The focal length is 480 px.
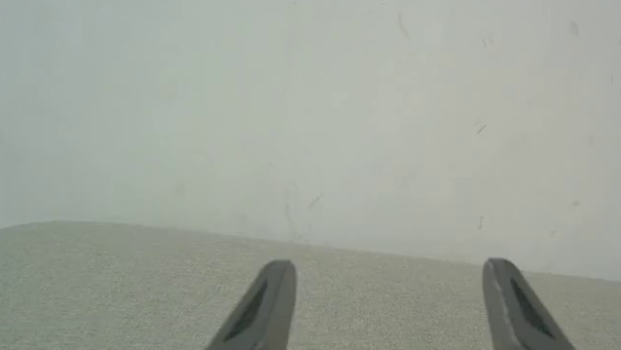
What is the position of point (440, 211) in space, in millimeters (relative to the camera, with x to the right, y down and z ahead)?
(175, 48, 633)

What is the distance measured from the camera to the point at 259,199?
2.192 feet

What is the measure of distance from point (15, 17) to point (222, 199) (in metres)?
0.307

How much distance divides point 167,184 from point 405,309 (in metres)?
0.410

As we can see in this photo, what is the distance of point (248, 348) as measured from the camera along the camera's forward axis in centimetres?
8.0

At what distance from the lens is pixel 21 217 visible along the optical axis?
0.731 m

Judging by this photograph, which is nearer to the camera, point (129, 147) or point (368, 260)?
point (368, 260)

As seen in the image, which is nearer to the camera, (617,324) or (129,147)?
(617,324)

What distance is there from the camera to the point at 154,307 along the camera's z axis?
37.9 centimetres

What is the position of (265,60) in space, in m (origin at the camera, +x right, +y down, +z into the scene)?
(-0.050, -0.133, 0.607)

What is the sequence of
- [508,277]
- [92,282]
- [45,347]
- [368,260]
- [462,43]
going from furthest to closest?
[462,43]
[368,260]
[92,282]
[45,347]
[508,277]

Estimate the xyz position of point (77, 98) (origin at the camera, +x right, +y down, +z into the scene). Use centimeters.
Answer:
(-27.9, -8.9, 66.0)

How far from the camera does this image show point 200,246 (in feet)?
1.602

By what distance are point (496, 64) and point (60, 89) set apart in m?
0.530

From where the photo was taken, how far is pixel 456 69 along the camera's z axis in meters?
0.572

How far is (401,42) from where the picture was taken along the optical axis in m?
0.573

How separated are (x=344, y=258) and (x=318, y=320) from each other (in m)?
0.116

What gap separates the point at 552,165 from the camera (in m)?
0.589

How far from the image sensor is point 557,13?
53.3 centimetres

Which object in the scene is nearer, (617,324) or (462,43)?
(617,324)

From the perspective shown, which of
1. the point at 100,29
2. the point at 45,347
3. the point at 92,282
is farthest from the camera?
the point at 100,29

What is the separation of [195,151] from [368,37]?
26.3 cm

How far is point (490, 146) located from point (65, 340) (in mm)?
490
